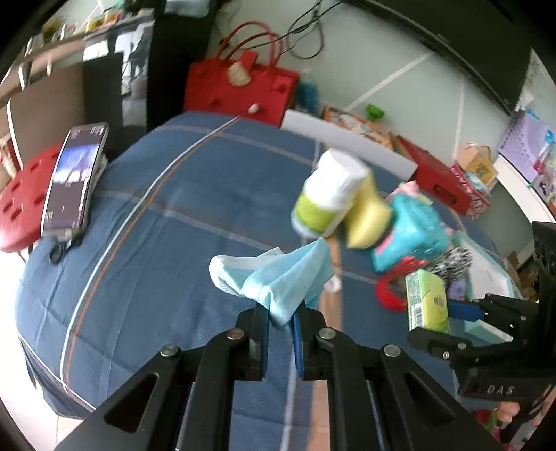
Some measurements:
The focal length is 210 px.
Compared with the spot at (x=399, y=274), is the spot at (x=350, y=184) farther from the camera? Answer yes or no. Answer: no
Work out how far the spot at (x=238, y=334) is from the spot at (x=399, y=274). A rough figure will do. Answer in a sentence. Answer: As the crow flies, the spot at (x=238, y=334) to the spot at (x=399, y=274) is 0.23m.
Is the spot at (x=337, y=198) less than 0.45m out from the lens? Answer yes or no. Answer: yes
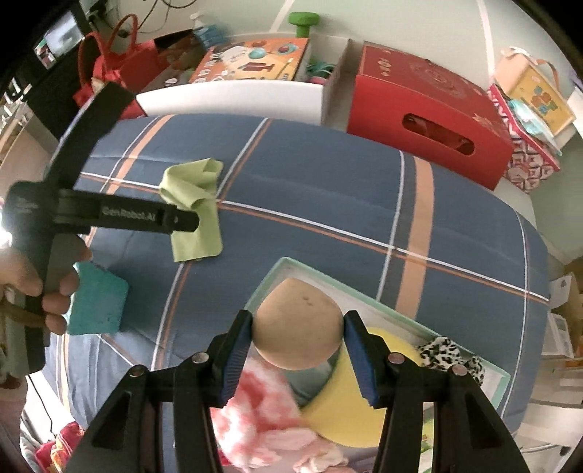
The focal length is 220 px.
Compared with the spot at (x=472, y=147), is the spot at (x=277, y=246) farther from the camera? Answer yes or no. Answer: no
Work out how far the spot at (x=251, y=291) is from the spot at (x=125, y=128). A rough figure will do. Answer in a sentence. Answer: As the crow flies, the spot at (x=251, y=291) to the spot at (x=125, y=128) is 0.44m.
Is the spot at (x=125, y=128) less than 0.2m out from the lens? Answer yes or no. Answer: no
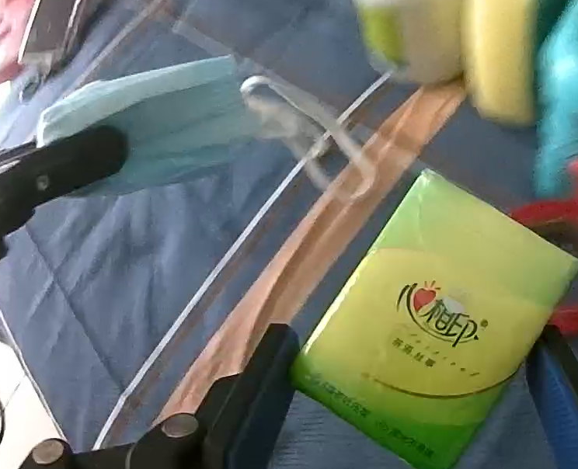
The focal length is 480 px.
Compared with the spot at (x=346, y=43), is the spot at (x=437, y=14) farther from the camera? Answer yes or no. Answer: no
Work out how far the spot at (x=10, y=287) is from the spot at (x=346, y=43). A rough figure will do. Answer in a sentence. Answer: As the crow flies, the spot at (x=10, y=287) to the spot at (x=346, y=43) is 0.25m.
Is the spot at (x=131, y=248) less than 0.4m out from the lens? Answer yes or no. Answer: yes
